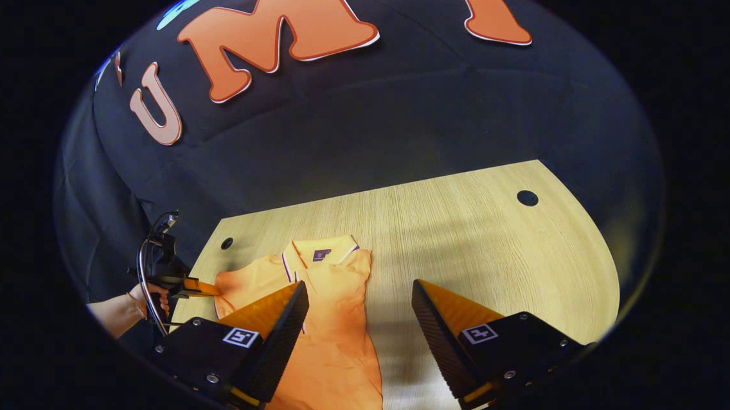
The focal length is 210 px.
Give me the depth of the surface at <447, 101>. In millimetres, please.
320
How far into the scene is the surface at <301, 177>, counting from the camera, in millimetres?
497
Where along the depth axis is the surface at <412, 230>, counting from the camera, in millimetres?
397
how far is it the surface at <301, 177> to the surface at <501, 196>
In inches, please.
18.9
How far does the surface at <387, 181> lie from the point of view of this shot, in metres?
0.513
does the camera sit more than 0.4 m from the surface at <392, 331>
No
